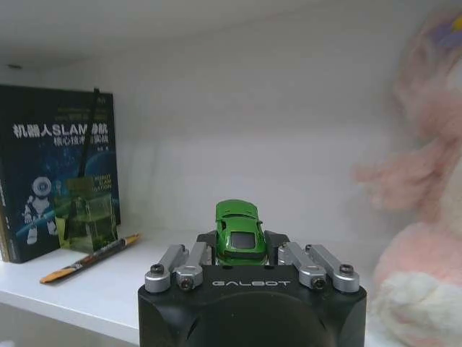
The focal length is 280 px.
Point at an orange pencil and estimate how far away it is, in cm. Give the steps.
Position in the image: (90, 256)
Edges: (42, 283), (138, 235)
Size in pixels = sqrt((138 - 42)^2 + (283 - 235)^2) = 107 px
Physical size ≈ 14.4 cm
Distance = focal length * physical size / size in pixels = 280 * 14.4 / 107 = 37.7 cm
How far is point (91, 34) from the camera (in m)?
0.402
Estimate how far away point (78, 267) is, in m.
0.367
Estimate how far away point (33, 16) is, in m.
0.334
